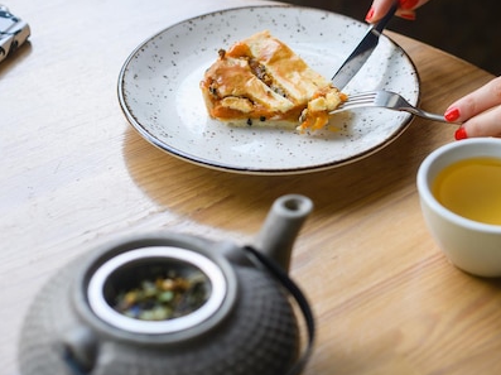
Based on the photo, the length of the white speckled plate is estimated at twenty-two centimetres.
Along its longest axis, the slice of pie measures ten centimetres.
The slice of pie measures six centimetres across.
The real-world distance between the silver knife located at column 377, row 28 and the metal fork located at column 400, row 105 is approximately ten centimetres.
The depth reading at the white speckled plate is eighty-three centimetres.
